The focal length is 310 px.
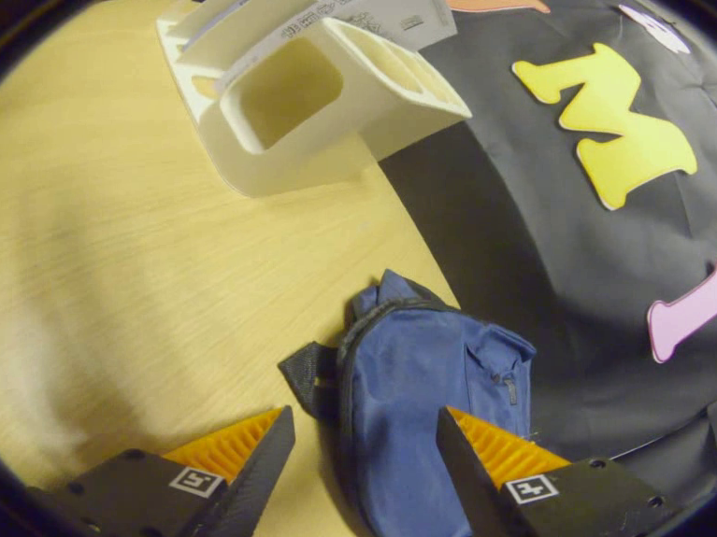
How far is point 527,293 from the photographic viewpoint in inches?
20.52

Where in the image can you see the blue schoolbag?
(419, 407)

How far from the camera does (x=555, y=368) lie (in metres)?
0.520

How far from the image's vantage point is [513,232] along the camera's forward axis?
1.691 ft

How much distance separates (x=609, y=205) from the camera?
1.428ft

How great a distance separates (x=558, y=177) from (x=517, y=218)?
12.9 cm

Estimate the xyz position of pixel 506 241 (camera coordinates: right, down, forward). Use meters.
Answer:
(0.271, -0.064, 0.523)

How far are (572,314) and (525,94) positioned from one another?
51.2cm

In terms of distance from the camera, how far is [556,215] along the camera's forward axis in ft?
1.581

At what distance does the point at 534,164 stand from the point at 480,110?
6.31 inches

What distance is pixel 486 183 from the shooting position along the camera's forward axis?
1.706 ft

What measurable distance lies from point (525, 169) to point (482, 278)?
0.254 metres

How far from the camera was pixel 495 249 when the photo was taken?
0.531 metres

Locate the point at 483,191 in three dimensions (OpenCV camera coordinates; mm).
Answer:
(229, -167, 524)

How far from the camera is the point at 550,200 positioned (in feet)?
1.582
